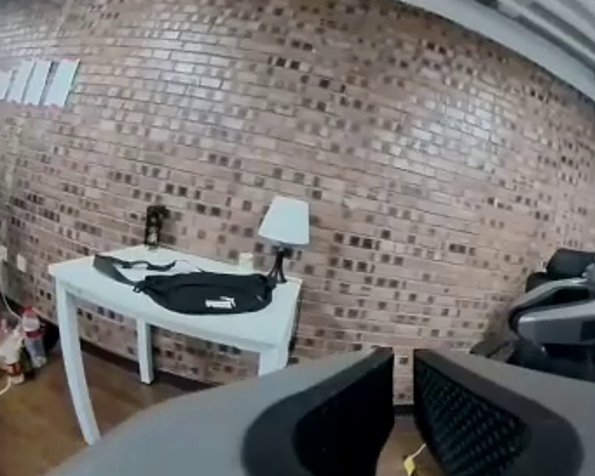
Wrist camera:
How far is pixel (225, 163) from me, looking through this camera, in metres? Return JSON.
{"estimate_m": 1.289}

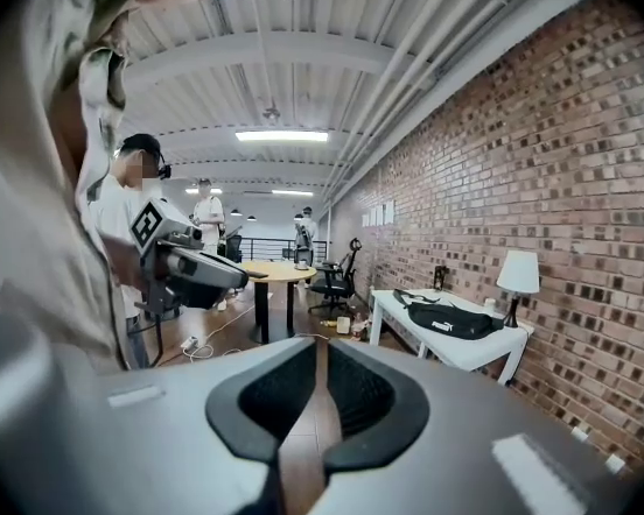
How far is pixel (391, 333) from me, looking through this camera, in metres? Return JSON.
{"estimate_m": 2.008}

